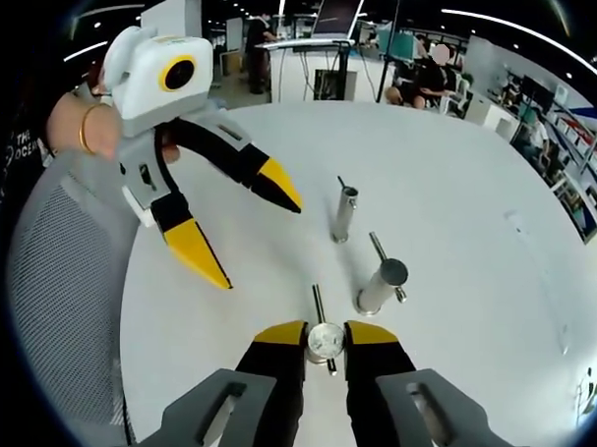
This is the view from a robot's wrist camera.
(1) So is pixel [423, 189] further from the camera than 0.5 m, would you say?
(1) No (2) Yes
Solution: (1)
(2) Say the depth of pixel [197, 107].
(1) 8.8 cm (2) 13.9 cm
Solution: (2)
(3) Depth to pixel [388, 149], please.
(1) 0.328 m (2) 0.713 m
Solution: (1)
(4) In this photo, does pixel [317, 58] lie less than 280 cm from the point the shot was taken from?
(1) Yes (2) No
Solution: (1)
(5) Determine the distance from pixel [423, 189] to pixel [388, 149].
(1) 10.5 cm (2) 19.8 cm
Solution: (1)
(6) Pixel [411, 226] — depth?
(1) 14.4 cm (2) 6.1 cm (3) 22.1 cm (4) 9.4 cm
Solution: (3)
